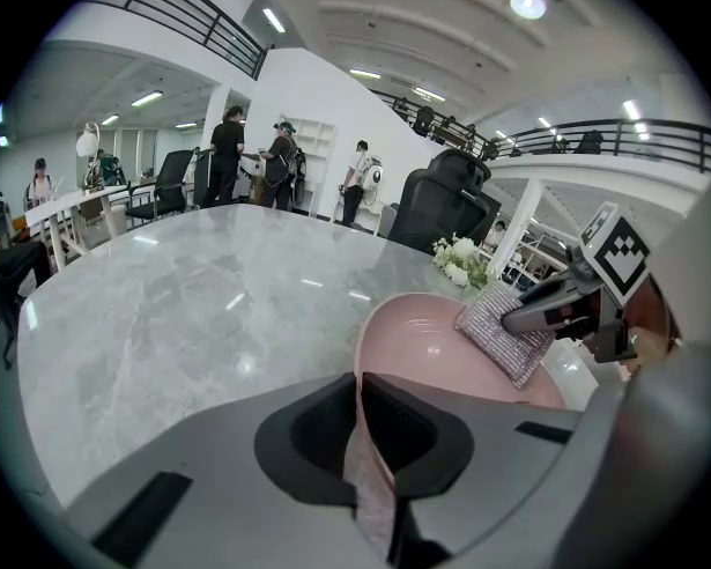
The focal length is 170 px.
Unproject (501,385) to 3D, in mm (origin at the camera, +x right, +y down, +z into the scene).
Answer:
(170, 118, 150)

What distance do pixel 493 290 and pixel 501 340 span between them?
2.71 inches

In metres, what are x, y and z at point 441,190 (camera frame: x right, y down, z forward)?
(0.359, -0.400, 0.642)

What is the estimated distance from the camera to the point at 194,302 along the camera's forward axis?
14.1 centimetres

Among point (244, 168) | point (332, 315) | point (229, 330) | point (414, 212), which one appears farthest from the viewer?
point (244, 168)

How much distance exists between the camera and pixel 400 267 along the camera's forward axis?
0.377 meters

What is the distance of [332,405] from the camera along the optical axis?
0.079 m

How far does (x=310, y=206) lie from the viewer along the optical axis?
3134mm

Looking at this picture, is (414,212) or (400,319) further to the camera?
(414,212)

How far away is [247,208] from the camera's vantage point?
0.473 meters

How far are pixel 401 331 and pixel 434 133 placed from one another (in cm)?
567.0

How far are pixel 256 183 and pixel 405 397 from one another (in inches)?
151.01

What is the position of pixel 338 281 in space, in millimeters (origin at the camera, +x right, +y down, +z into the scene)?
(-25, -4, 253)

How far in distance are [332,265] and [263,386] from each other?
21.7cm

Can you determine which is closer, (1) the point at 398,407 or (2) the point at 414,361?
(1) the point at 398,407

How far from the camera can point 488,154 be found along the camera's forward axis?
3.498 meters

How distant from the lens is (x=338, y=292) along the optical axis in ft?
0.758

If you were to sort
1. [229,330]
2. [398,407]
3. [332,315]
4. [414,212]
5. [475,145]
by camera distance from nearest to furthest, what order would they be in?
[398,407]
[229,330]
[332,315]
[414,212]
[475,145]

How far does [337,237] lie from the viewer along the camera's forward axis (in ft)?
1.417

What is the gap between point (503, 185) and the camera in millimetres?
3234

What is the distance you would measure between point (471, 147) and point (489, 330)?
5.990 m

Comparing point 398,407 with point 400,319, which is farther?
point 400,319

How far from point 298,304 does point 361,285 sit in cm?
10.6
